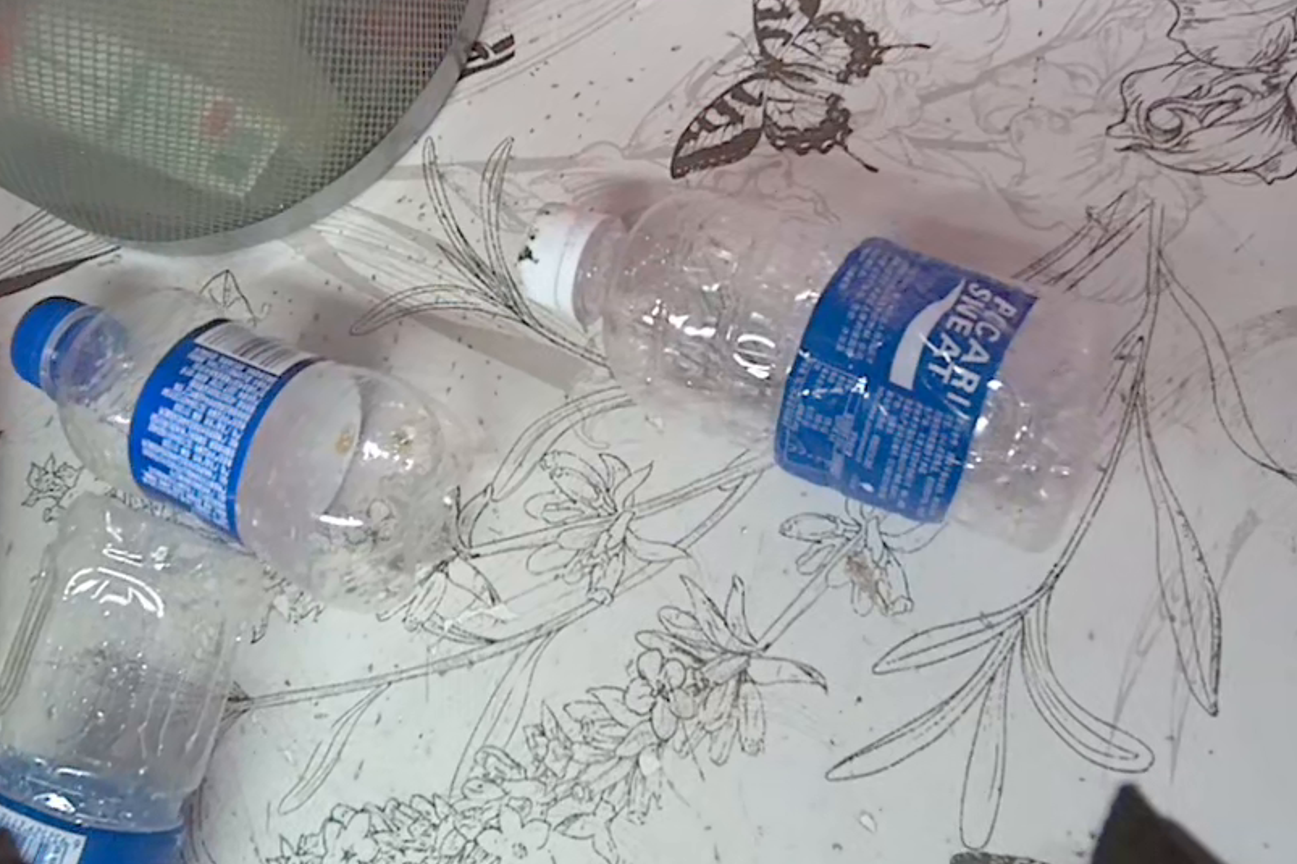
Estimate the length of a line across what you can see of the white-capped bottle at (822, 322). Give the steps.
Real size ~ 6.0 cm
Opposite edges: (779, 461), (851, 232)
Size in the image = sqrt((851 - 779)**2 + (461 - 232)**2) = 240 px
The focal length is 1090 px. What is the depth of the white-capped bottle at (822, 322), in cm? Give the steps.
Distance = focal length * real size / size in the image = 1090 * 6.0 / 240 = 27.2 cm
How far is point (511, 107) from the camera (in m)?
0.393
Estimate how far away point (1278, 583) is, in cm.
28.8
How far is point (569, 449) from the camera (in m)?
0.346
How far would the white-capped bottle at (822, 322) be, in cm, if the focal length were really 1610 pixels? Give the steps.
Distance = focal length * real size / size in the image = 1610 * 6.0 / 240 = 40.2 cm
